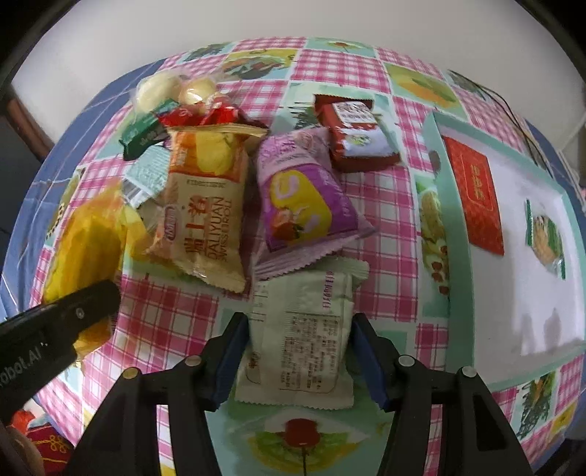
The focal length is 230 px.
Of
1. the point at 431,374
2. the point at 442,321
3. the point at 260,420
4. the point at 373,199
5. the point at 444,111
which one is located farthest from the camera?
the point at 444,111

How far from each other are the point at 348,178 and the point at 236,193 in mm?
85

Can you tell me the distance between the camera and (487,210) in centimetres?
13.7

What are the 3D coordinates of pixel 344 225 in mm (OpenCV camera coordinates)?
(24, -16, 109)

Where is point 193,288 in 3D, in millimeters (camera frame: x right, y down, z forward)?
(-66, 19, 132)

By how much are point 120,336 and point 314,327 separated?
5.48 inches

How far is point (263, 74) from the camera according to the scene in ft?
0.702

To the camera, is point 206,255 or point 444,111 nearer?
point 206,255

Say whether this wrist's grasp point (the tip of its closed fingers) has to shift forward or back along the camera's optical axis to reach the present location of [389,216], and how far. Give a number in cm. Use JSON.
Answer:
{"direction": "forward", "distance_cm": 1.9}

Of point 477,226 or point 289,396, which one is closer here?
point 289,396

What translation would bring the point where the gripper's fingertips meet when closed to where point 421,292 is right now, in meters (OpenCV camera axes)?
(0.080, -0.014, 0.001)

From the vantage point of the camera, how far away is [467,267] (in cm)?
10.5

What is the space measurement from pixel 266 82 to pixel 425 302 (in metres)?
0.280

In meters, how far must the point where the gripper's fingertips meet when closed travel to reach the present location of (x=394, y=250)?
0.077

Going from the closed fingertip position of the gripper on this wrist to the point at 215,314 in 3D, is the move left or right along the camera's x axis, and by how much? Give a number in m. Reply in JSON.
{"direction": "left", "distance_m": 0.050}

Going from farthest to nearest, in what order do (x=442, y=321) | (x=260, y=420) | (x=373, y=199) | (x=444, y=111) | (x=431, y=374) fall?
1. (x=444, y=111)
2. (x=373, y=199)
3. (x=442, y=321)
4. (x=260, y=420)
5. (x=431, y=374)

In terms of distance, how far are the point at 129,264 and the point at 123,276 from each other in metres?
0.011

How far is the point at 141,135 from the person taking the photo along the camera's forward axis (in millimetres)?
157

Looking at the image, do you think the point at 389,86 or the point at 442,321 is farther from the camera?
the point at 389,86

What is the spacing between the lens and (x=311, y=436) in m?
0.099

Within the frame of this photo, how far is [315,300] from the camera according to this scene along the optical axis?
110 millimetres

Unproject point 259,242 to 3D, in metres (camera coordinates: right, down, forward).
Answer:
(-0.024, -0.010, 0.142)

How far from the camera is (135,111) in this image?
174 millimetres

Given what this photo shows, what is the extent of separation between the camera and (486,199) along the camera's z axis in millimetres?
140

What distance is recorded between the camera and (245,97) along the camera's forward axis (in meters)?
0.199

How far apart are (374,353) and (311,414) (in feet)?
0.201

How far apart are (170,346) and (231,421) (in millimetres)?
60
